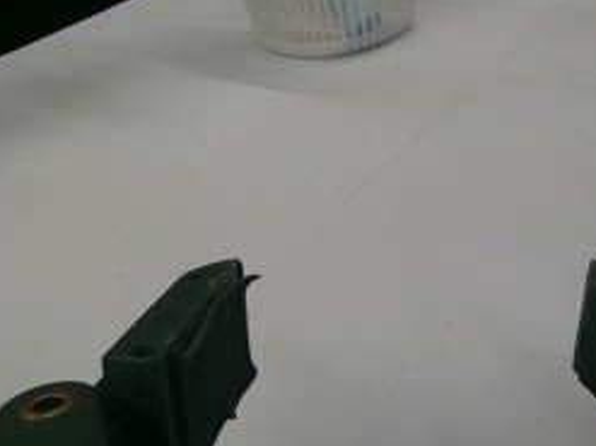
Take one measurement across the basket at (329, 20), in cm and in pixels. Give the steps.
Real size ≈ 11.6 cm
Opposite edges: (252, 25), (411, 25)
Size in pixels = 411 − 252 = 159 px
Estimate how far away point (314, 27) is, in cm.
34.8
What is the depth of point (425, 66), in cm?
32.7
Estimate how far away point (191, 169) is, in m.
0.280
